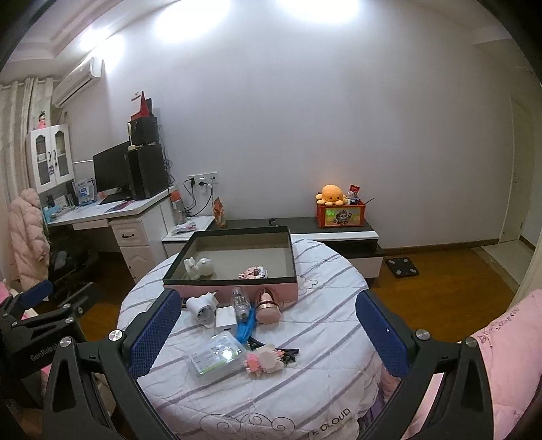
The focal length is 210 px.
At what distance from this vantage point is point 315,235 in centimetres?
129.8

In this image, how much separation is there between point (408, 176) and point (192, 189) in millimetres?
1745

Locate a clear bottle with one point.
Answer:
[241,301]

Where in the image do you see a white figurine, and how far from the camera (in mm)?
[200,266], 465 mm

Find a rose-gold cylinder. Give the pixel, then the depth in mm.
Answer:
(268, 305), 342 mm

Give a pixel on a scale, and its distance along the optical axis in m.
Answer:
(403, 266), 1.474 m

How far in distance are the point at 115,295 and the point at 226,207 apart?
1.271 metres

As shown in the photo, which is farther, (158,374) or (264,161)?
(264,161)

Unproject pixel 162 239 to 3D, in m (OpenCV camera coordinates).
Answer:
(-0.730, 0.053, 1.344)

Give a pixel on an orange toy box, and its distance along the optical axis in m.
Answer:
[340,213], 1.336 m

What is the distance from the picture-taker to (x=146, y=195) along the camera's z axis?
126.3 cm

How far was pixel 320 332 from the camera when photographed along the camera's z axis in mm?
317

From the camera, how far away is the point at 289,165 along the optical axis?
4.724 ft

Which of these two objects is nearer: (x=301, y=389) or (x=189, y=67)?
(x=301, y=389)

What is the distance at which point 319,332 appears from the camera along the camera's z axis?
0.317 meters

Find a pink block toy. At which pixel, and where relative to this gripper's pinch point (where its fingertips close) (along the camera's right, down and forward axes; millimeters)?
(264,360), offset (-4, 144, 124)

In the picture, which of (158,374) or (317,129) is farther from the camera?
(317,129)

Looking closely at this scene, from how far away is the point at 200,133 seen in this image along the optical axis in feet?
4.518

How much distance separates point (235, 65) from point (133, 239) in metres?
1.408

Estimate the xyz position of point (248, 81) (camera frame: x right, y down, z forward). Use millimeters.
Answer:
(-129, -1067, 1194)

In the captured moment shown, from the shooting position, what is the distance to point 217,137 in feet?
4.548

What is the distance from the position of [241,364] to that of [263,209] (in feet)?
4.496

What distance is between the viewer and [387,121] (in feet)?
3.994
